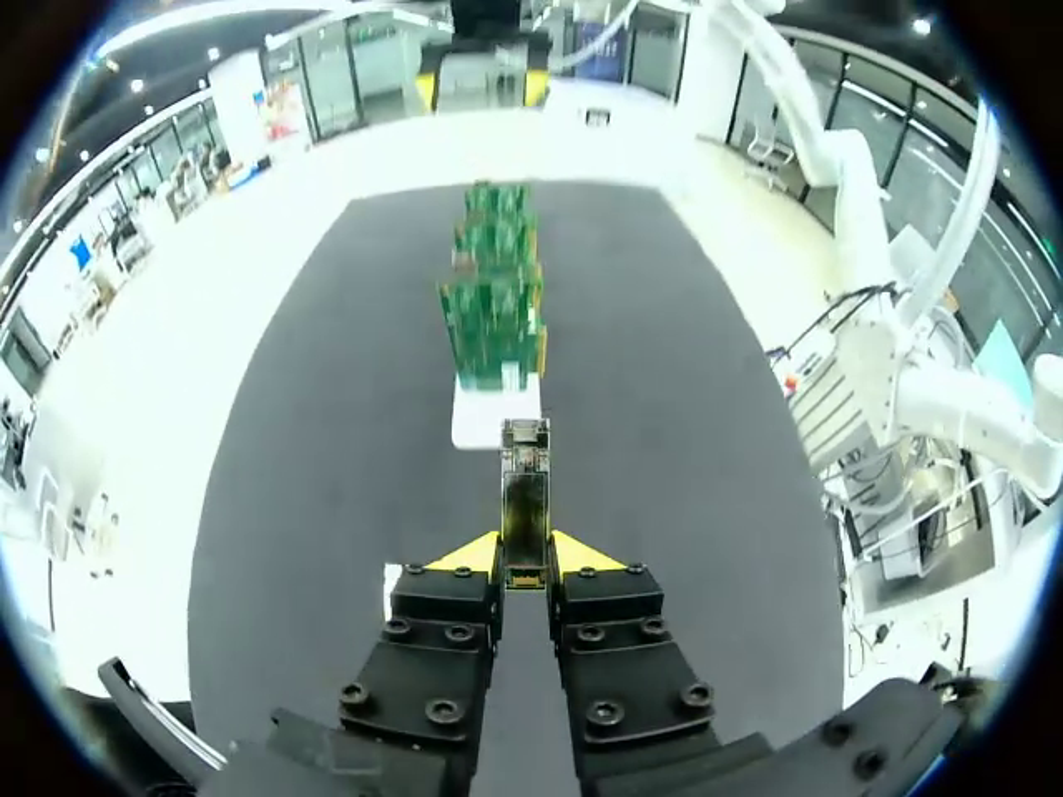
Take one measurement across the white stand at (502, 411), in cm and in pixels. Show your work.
True size ≈ 8.0 cm
Edge pixels: (454, 414), (541, 410)
Size in the image = √((541 - 454)² + (414 - 410)²) = 87 px
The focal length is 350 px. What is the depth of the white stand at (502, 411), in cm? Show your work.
Depth = focal length · true size / size in the image = 350 · 8.0 / 87 = 32.2 cm
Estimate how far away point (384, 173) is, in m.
2.48
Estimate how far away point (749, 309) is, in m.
1.64
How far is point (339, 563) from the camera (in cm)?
23.9
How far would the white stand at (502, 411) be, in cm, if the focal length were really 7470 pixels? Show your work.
Depth = focal length · true size / size in the image = 7470 · 8.0 / 87 = 686.9 cm
